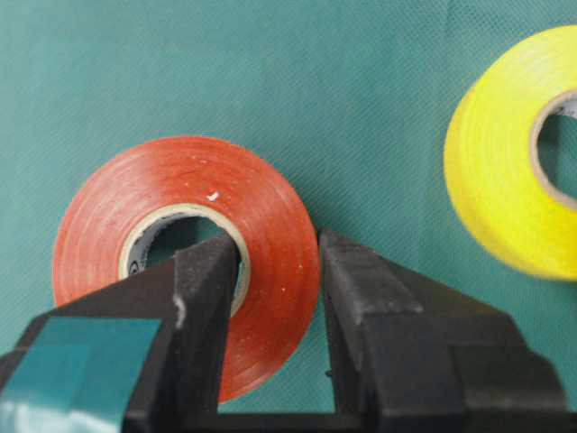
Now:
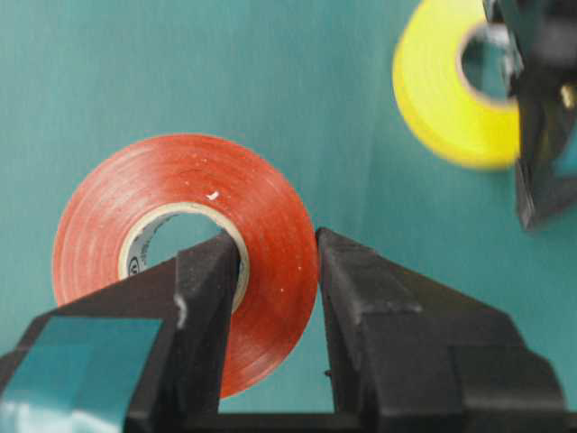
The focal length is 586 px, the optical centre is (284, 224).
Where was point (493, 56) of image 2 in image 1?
[572, 137]
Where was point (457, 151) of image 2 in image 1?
[533, 267]
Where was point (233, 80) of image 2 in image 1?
hidden
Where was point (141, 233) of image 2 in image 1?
moved
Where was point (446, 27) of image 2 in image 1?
[518, 108]
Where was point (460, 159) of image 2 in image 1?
[534, 274]
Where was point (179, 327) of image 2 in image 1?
on the gripper
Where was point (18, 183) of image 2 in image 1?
out of view
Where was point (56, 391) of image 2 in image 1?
on the gripper
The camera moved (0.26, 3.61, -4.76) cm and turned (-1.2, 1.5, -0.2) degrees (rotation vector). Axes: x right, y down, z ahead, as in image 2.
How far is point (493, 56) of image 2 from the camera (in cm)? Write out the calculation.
In image 1: (572, 137)
Lens distortion: small
Without the rotation = (572, 137) rotated by (1.2, -1.5, 0.2) degrees = (554, 127)
Shift in y = 127 - 56 = 71 px
Pixels from centre = 127 - 224 = -97 px
Depth = (focal length * move down - pixels from centre * move ahead) / shift = (586 * 3.61 - (-97) * (-4.76)) / 71 = (2115.46 - 461.72) / 71 = 1653.74 / 71 = 23.3 cm
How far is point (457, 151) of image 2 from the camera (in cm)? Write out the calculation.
In image 1: (533, 267)
Lens distortion: small
Without the rotation = (533, 267) rotated by (1.2, -1.5, 0.2) degrees = (515, 255)
Shift in y = 255 - 151 = 104 px
Pixels from centre = 255 - 224 = 31 px
Depth = (focal length * move down - pixels from centre * move ahead) / shift = (586 * 3.61 - 31 * (-4.76)) / 104 = (2115.46 - (-147.56)) / 104 = 2263.02 / 104 = 21.8 cm
